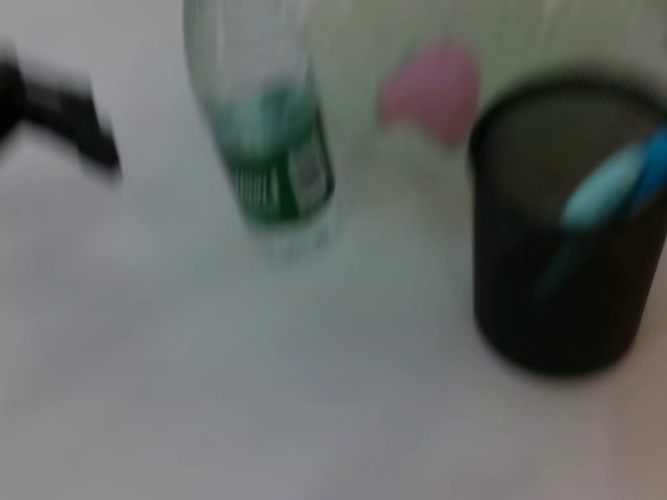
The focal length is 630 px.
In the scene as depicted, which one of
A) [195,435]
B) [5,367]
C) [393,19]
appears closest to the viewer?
[195,435]

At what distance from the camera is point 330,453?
0.315 m

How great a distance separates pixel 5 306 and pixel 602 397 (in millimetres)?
374

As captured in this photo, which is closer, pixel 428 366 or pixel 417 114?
pixel 428 366

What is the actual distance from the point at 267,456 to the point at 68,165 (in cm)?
32.5

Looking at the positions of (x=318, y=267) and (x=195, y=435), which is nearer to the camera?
(x=195, y=435)

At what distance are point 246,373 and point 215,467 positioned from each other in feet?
0.179

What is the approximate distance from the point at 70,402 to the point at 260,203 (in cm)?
15.8

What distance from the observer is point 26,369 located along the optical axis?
390 mm

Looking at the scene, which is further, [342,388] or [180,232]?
[180,232]

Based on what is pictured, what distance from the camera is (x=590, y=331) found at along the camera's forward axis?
278 mm

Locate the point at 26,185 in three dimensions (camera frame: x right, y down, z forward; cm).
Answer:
(-25.3, -5.3, 51.4)

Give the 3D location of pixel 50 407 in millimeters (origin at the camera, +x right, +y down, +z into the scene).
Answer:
(-167, 90, 368)

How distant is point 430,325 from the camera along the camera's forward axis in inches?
13.93

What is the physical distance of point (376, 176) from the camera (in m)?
0.437

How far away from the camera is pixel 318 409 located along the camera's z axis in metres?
0.333

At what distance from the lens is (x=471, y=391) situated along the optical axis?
1.061 feet

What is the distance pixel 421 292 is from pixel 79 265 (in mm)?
240

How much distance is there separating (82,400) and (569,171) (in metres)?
0.290

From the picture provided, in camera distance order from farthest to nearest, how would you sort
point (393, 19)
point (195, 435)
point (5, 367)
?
point (393, 19) > point (5, 367) > point (195, 435)

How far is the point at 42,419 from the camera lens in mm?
363

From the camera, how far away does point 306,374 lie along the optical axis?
34.9 centimetres

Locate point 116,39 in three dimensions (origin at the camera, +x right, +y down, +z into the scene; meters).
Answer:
(-0.227, -0.216, 0.646)
